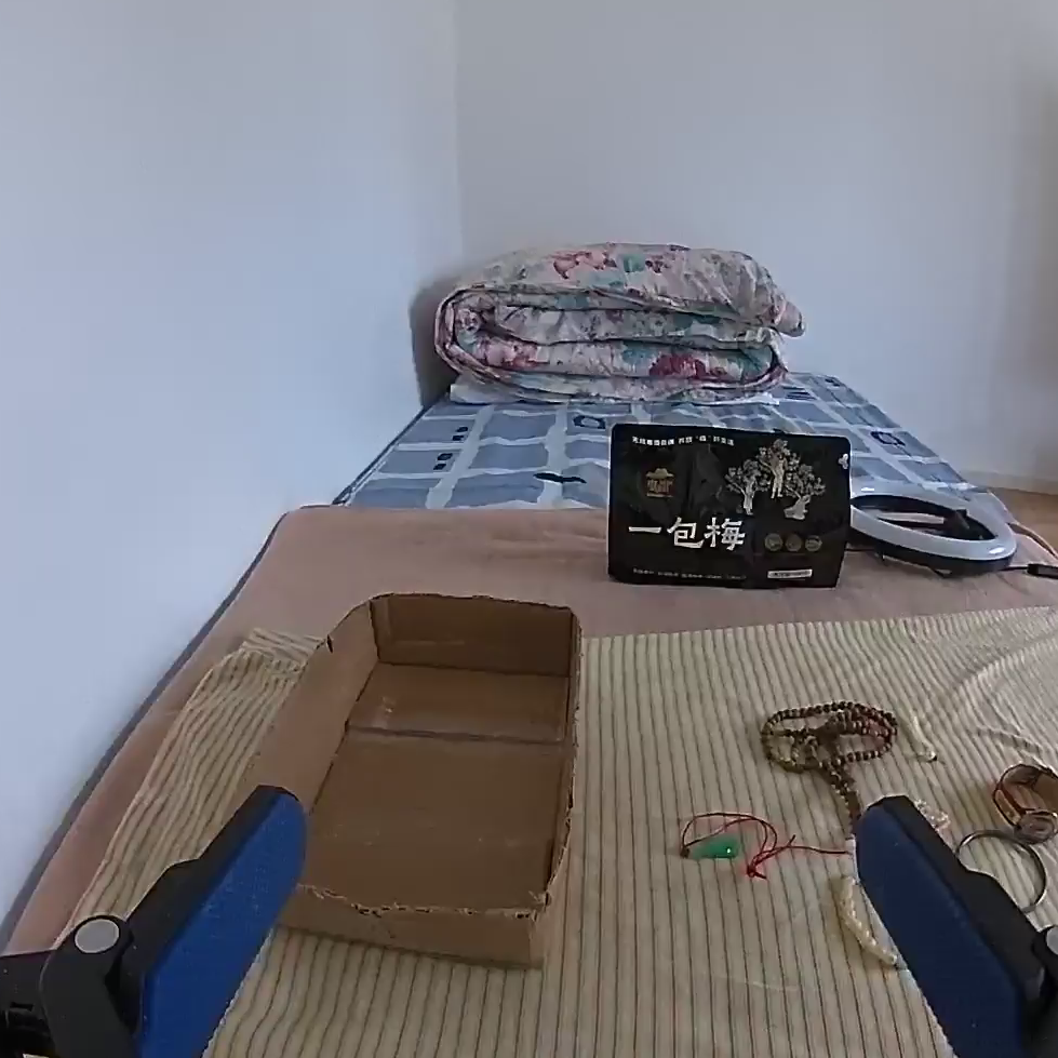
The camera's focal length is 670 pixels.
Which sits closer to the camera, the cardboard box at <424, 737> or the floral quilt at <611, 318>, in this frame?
The cardboard box.
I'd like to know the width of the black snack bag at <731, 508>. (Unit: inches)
About 5.9 in.
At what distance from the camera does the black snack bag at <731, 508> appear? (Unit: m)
About 0.615 m.
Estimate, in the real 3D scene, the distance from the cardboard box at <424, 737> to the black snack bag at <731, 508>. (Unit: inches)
About 14.0 in.
